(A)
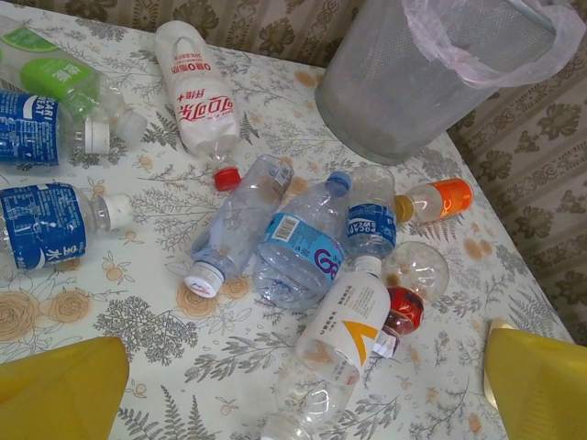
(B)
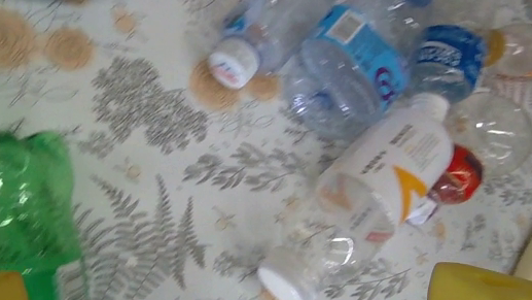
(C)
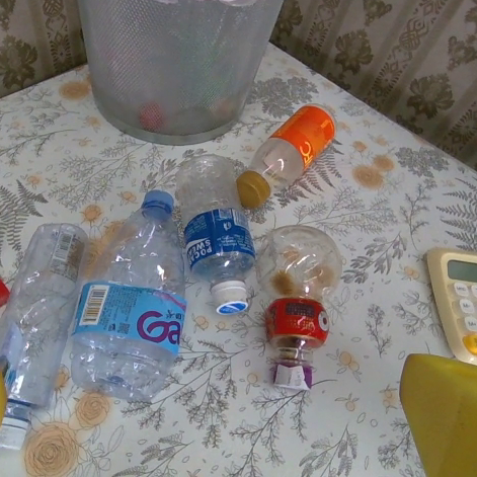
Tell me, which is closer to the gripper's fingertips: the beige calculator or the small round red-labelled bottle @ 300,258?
the small round red-labelled bottle
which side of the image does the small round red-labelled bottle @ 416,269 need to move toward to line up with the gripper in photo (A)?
left
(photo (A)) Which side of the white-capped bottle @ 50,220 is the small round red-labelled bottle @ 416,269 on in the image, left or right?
right
